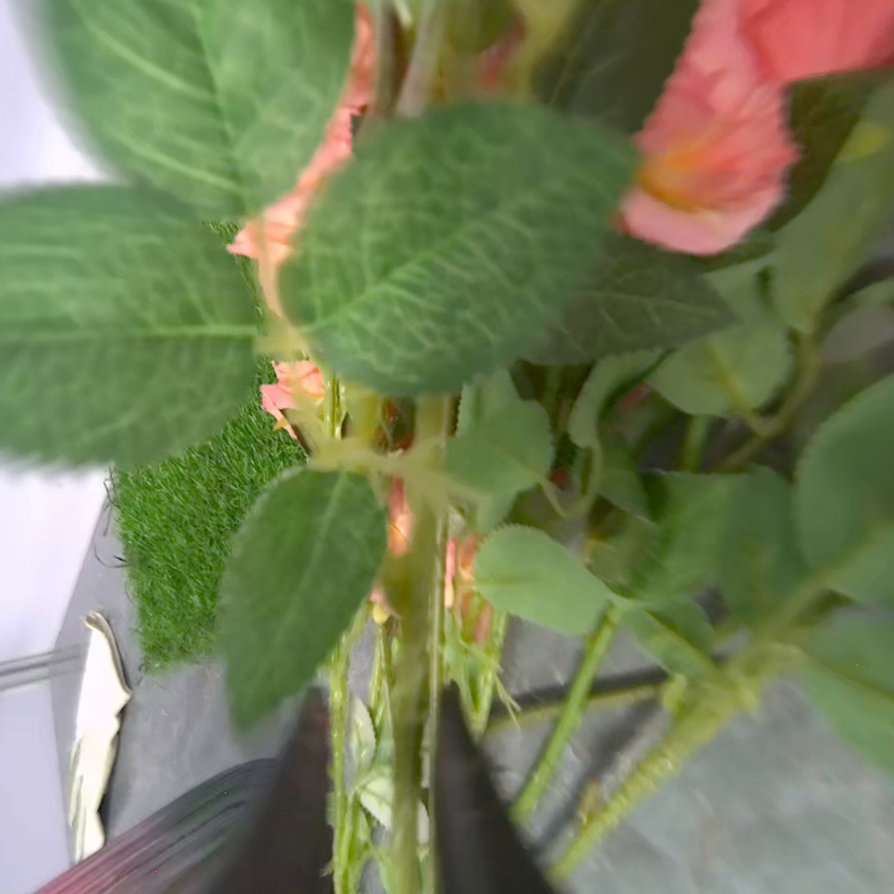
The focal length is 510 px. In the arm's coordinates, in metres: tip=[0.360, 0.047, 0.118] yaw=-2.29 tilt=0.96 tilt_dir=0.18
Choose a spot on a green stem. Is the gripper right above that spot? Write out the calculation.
Green stem: at (405, 616)
Spot straight below the gripper: (624, 618)
Offset right in the picture ≈ 0.000 m
Offset up in the picture ≈ 0.017 m
Picture right, in the arm's axes = (cos(yaw), sin(yaw)) = (cos(-2.29), sin(-2.29)) = (-0.659, -0.752)
Picture up, in the arm's axes = (-sin(yaw), cos(yaw)) = (0.752, -0.659)
Move = offset right × picture right + offset up × picture up = 0.000 × (-0.659, -0.752) + 0.017 × (0.752, -0.659) = (0.013, -0.011) m
Goal = tip + move = (0.360, 0.047) + (0.013, -0.011) = (0.373, 0.036) m
Length of the move = √(0.013² + (-0.011)²) = 0.017 m
Lined up (within 0.02 m)? 0.017 < 0.02, so yes
